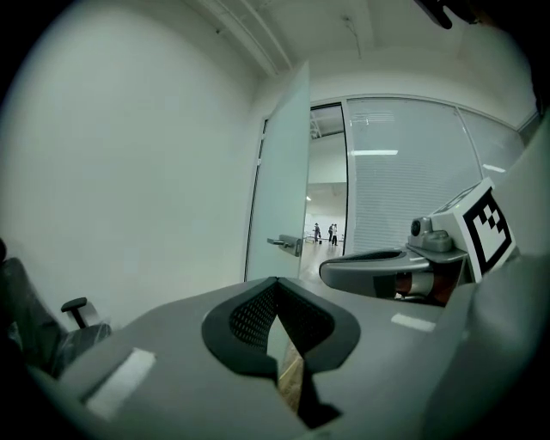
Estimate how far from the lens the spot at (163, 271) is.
Around 27.1 inches
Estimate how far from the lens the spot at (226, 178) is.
Around 43.1 inches
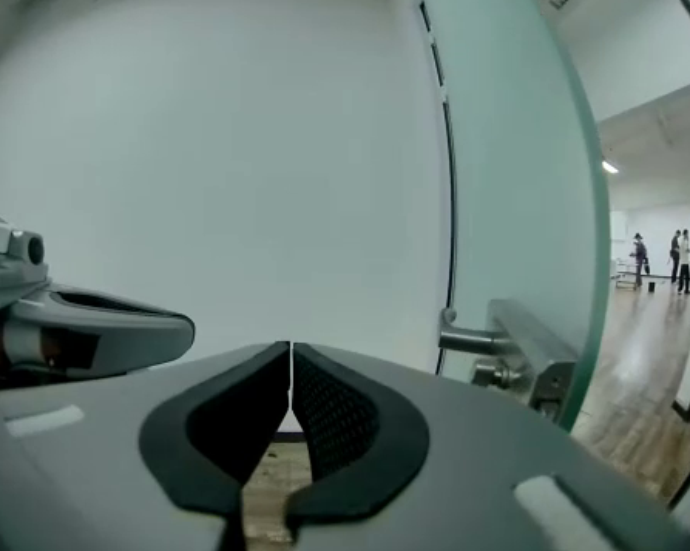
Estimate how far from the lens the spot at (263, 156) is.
Around 30.2 inches
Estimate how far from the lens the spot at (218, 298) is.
Around 32.1 inches
